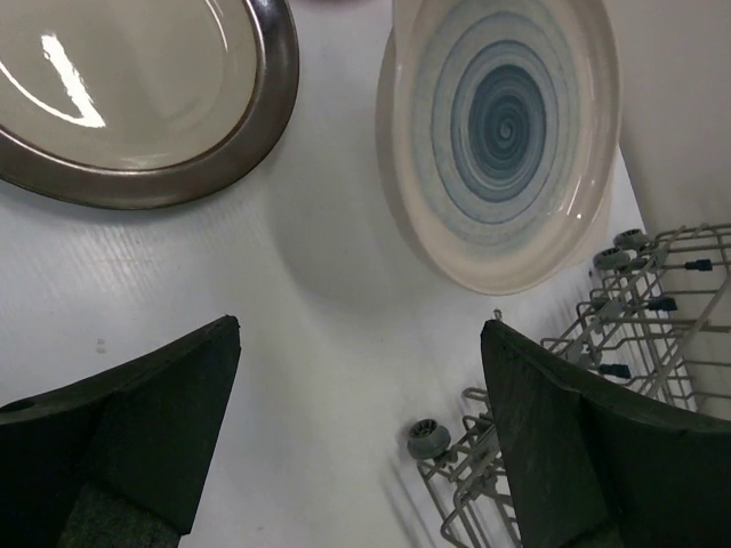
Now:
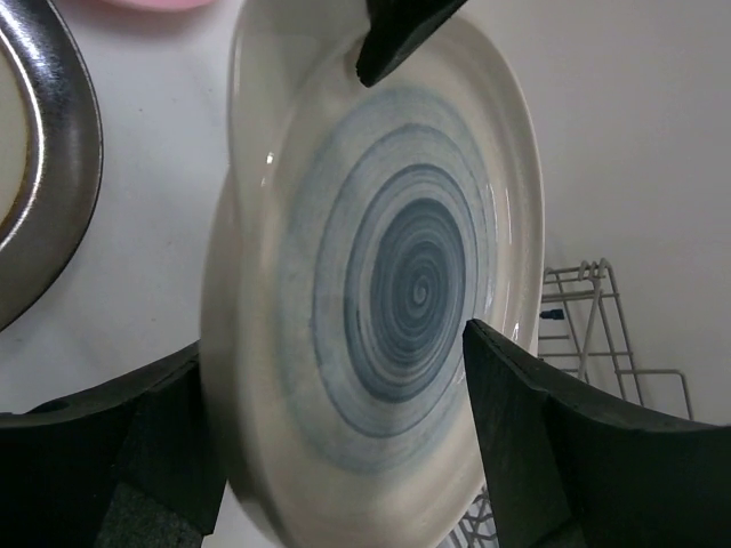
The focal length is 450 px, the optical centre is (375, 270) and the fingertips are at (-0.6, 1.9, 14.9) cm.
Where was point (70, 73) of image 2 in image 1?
[277, 1]
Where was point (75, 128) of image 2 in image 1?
[283, 42]
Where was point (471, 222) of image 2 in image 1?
[552, 87]
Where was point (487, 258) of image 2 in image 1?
[568, 119]
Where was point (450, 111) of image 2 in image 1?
[536, 2]
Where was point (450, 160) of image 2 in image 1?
[534, 39]
